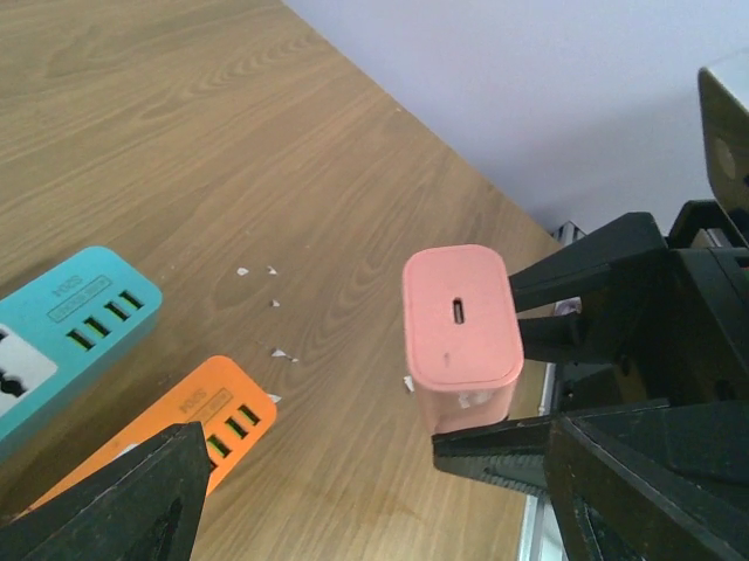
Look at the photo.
Suppose the orange power strip at pixel (217, 396) and the teal power strip at pixel (76, 318) trade spots. Would the orange power strip at pixel (217, 396) then be the one farther left in the image?
yes
Which border of the image, right or left, is farther from the orange power strip at pixel (217, 396)?
right
Where should a robot be, right or left of the teal power strip at pixel (76, 318), to push it away from the side edge of the picture it's nearest?
left
